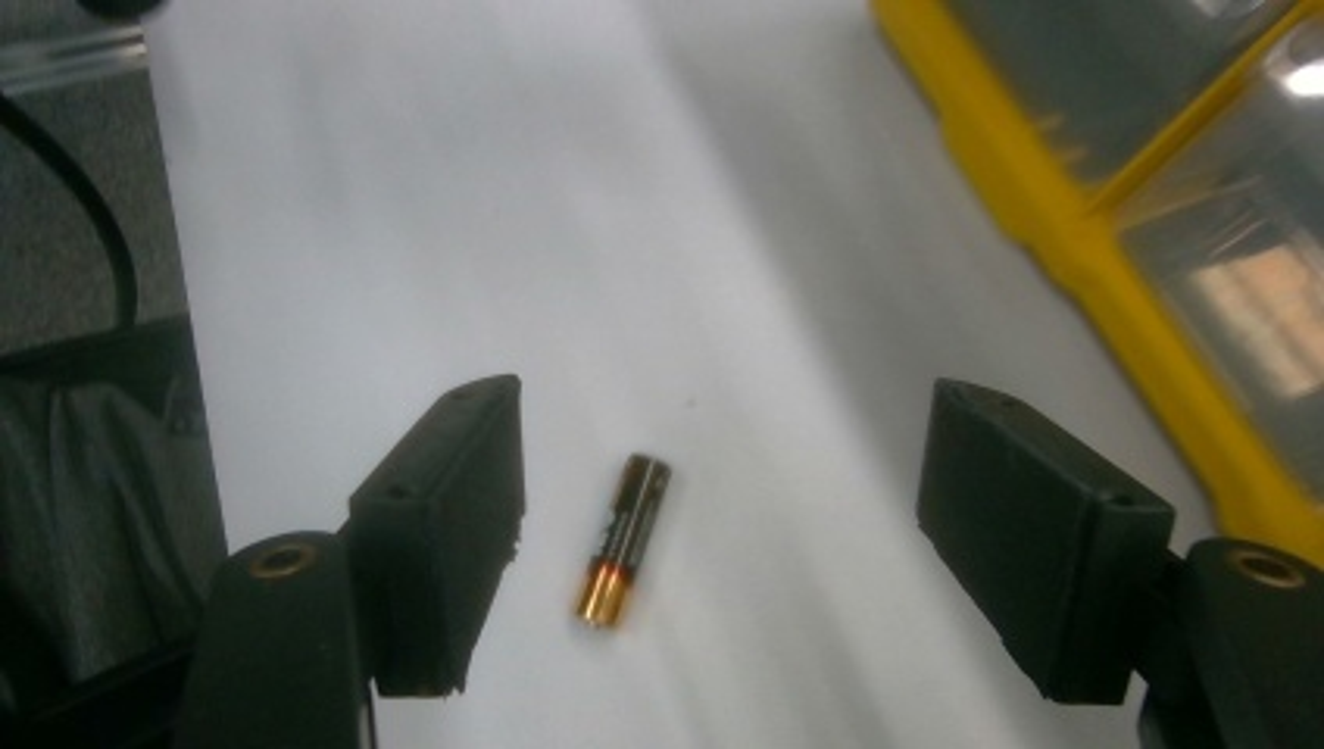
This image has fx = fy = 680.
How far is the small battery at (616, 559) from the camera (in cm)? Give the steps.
True size ≈ 4.9 cm
Edge pixels: (593, 626), (653, 458)
Size in pixels = √((653 − 593)² + (626 − 458)²) = 178 px
Depth = focal length × true size ÷ size in pixels = 680 × 4.9 ÷ 178 = 18.7 cm
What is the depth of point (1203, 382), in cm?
20.8
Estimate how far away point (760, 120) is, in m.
0.27
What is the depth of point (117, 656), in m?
0.24
